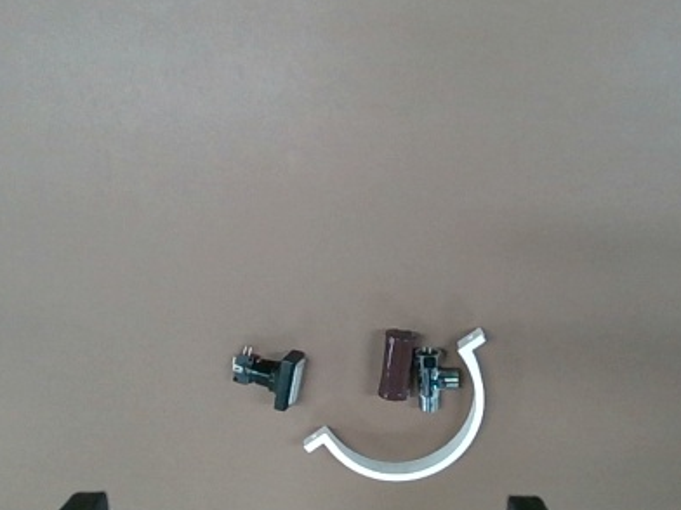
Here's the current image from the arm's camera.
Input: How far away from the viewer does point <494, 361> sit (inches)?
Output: 24.5 in from the camera.
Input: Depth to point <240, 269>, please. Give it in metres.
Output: It's 0.625 m away.
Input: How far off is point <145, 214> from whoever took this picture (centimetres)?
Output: That's 62.2 cm.
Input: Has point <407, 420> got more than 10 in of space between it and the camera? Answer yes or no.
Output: Yes.
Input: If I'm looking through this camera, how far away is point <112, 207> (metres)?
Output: 0.623 m from the camera.
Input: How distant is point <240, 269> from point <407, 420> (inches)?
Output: Just about 8.4 in.
